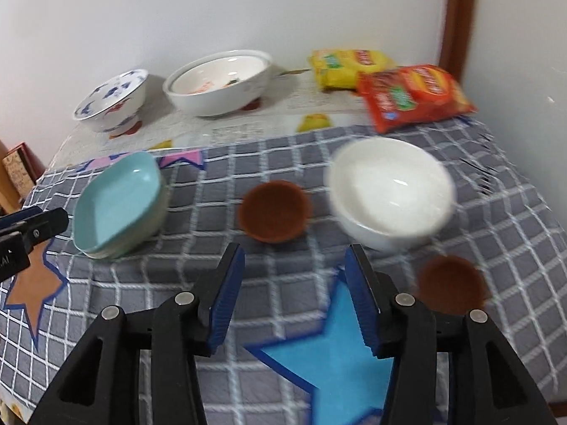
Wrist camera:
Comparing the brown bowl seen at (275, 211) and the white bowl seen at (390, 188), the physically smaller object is the brown bowl.
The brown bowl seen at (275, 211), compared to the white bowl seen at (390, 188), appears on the left side in the image.
